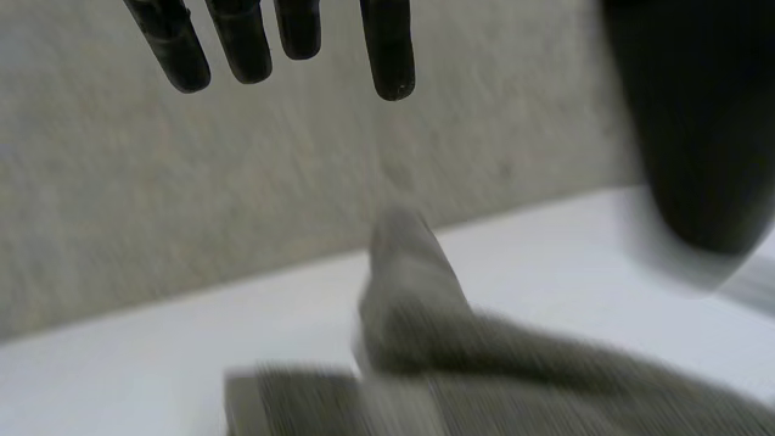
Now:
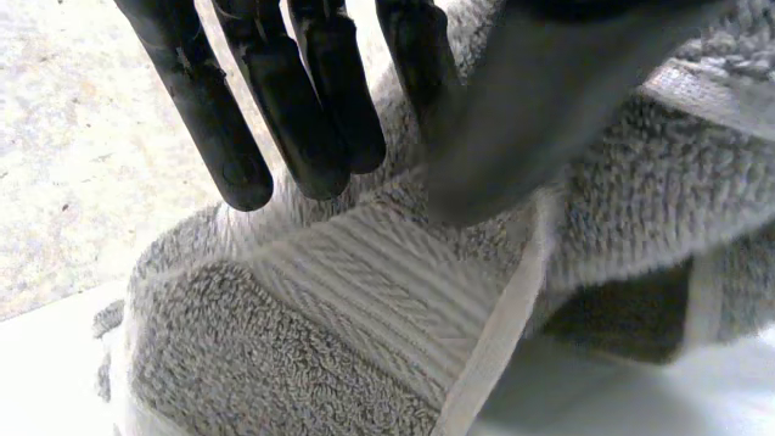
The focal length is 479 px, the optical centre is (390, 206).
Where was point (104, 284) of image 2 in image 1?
[254, 277]
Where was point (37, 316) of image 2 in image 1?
[205, 298]
